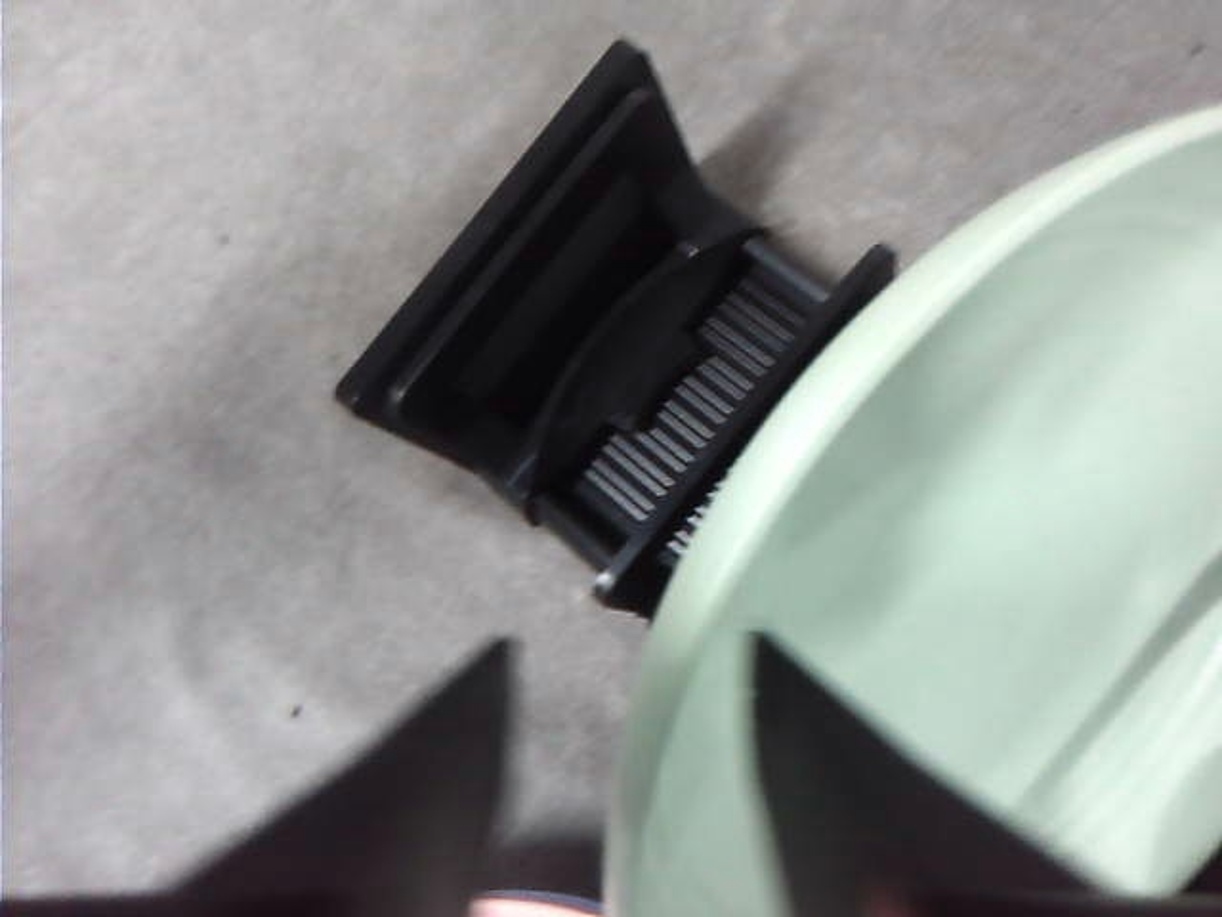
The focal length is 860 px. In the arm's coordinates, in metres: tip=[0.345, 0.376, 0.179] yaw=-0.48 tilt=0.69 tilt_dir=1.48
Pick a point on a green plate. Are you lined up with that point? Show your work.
Green plate: pixel (955, 575)
Spot straight below the gripper: (765, 675)
Offset right in the picture ~ 0.048 m
Offset up in the picture ~ 0.017 m
Picture right, in the arm's axes = (cos(yaw), sin(yaw)) = (cos(-0.48), sin(-0.48)) = (0.887, -0.462)
Picture up, in the arm's axes = (-sin(yaw), cos(yaw)) = (0.462, 0.887)
Move = offset right * picture right + offset up * picture up = 0.048 * (0.887, -0.462) + 0.017 * (0.462, 0.887) = (0.050, -0.007) m
Target = tip + move = (0.345, 0.376) + (0.050, -0.007) = (0.395, 0.369) m
Length of the move = sqrt(0.050**2 + (-0.007)**2) = 0.050 m
Lined up (within 0.02 m)? 0.050 >= 0.02, so no
